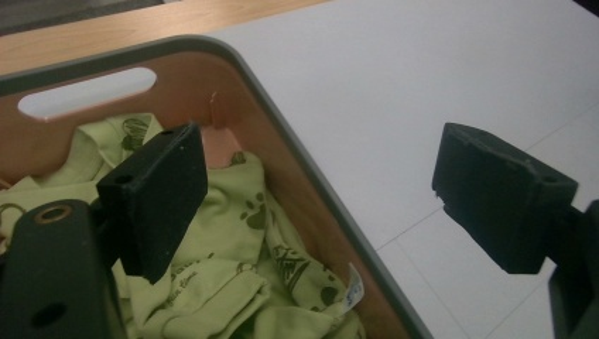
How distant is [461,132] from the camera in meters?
0.091

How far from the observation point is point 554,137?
13.47 inches

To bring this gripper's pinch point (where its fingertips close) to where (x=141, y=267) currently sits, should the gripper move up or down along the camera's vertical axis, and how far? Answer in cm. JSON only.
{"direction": "down", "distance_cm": 2.8}

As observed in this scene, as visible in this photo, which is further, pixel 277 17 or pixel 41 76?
pixel 277 17

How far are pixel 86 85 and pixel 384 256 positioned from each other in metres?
0.313

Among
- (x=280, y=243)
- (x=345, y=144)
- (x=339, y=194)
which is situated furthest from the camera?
(x=345, y=144)

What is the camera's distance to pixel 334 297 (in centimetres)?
18.3

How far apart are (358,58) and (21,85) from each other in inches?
12.15

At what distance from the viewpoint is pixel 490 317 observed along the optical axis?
23.2cm

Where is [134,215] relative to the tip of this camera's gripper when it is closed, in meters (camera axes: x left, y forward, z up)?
(0.042, -0.039, -0.015)

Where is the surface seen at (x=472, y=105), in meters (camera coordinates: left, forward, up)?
(-0.199, 0.351, 0.074)

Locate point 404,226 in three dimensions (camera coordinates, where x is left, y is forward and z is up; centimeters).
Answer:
(-8.9, 26.0, -4.9)

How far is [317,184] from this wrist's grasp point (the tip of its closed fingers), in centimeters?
6.6

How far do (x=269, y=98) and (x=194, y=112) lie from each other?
96mm

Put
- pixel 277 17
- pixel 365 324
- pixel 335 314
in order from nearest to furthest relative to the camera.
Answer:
pixel 335 314, pixel 365 324, pixel 277 17

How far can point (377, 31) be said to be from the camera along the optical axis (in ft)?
1.299

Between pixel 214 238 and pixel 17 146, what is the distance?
5.72 inches

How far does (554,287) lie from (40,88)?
0.262 m

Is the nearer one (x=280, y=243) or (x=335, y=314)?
(x=335, y=314)

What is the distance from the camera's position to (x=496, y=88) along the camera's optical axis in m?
0.372

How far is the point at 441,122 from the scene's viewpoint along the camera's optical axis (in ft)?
1.082

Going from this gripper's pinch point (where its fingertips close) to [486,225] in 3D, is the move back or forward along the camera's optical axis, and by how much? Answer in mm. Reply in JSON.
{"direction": "back", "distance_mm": 26}

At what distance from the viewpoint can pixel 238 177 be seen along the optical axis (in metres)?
0.222

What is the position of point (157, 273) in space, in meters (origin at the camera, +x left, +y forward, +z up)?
(0.035, 0.076, -0.026)

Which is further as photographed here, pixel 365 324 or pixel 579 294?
pixel 365 324

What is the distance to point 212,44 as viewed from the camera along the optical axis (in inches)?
8.51

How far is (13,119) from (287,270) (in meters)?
0.200
